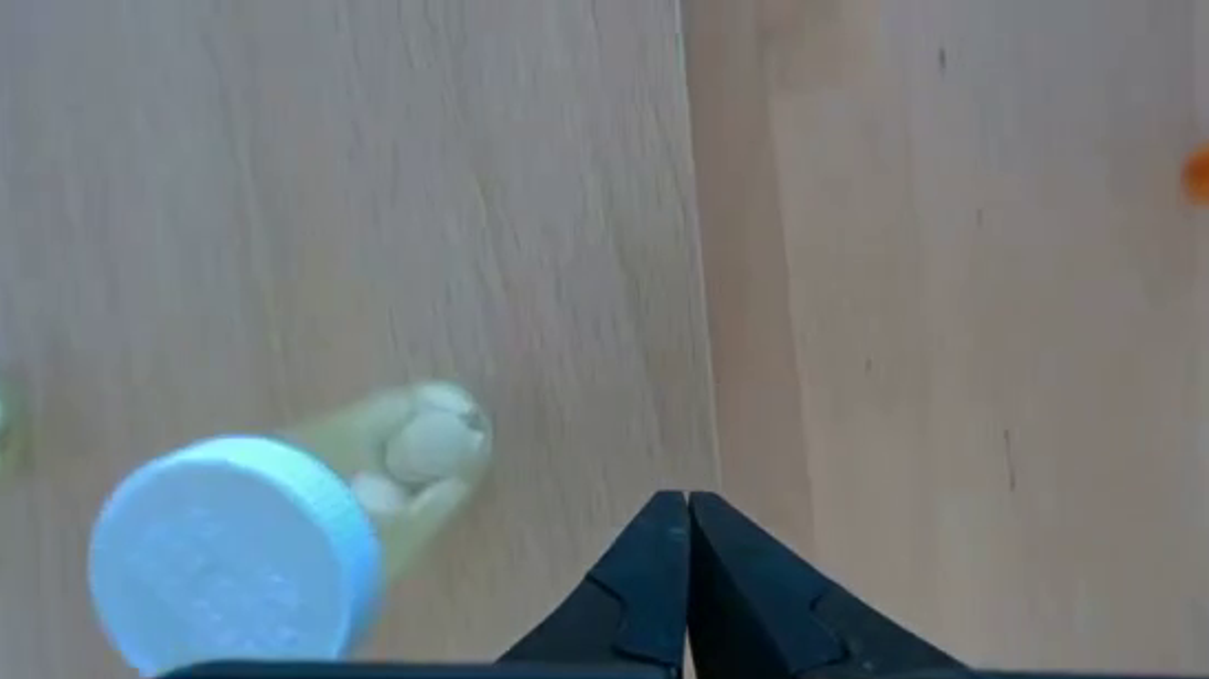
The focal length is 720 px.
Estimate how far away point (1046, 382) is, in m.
0.259
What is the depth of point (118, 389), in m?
0.136
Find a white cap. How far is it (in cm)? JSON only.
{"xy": [234, 545], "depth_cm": 7.3}
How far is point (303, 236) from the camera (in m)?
0.127
